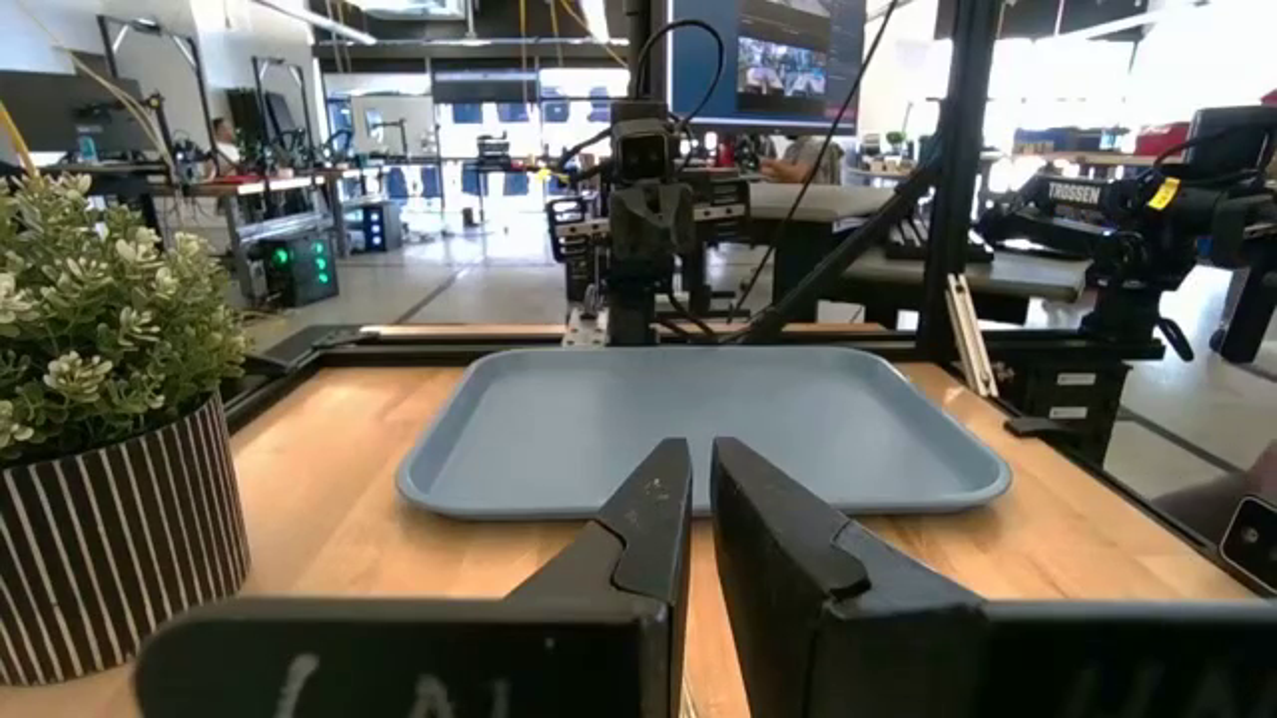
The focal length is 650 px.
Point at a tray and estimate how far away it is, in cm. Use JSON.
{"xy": [555, 417], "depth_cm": 60.3}
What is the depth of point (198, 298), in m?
0.32
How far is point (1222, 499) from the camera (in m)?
0.47
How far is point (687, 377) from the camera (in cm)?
70.0
